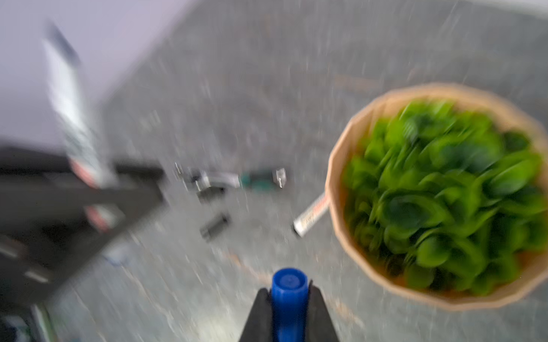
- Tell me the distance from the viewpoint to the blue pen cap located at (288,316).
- 0.084 m.
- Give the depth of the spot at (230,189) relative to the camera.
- 0.359 m.
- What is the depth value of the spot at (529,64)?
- 0.274 m.
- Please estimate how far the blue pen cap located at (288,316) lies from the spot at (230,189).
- 0.283 m.
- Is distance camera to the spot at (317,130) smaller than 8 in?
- No.
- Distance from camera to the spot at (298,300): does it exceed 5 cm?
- Yes.
